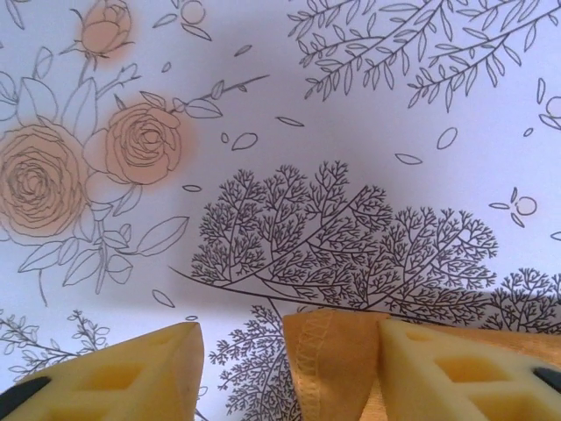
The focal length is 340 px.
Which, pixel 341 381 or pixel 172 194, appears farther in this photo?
pixel 172 194

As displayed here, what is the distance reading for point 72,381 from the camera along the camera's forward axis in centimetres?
6.4

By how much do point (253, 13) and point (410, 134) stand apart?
0.197 ft

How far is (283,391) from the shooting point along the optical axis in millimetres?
107

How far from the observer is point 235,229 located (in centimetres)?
10.7

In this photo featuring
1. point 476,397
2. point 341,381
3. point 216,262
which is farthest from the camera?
point 216,262

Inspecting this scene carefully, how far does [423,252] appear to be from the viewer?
10.0cm

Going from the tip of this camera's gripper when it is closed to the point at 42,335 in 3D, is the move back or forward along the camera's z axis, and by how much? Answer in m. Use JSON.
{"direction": "forward", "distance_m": 0.024}

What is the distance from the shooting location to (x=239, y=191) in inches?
4.20

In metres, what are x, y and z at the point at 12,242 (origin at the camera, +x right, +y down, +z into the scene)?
(-0.094, 0.011, 0.117)

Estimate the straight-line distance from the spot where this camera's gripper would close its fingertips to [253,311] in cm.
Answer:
1.8

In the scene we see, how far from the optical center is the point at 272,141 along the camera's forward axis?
0.105m

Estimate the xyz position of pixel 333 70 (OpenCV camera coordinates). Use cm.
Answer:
(1.5, -4.2, 10.2)

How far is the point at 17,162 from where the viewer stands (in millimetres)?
116

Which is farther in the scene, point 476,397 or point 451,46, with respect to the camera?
point 451,46

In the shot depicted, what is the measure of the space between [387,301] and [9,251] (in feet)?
0.422

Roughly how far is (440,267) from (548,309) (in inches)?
1.25

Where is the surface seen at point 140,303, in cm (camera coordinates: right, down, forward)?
(-4.7, 3.1, 11.2)

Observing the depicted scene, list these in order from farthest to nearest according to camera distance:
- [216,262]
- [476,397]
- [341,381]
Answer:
[216,262] → [341,381] → [476,397]

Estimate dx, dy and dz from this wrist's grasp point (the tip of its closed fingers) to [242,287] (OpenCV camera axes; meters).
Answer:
(-0.015, -0.010, 0.014)

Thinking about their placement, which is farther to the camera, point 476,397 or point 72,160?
point 72,160

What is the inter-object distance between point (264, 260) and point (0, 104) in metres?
0.105

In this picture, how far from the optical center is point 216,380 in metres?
0.110

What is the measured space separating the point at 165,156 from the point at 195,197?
17mm

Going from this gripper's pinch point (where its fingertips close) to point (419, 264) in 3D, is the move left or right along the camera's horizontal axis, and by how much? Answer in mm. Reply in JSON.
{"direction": "right", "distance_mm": 38}

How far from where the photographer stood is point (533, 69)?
0.311ft
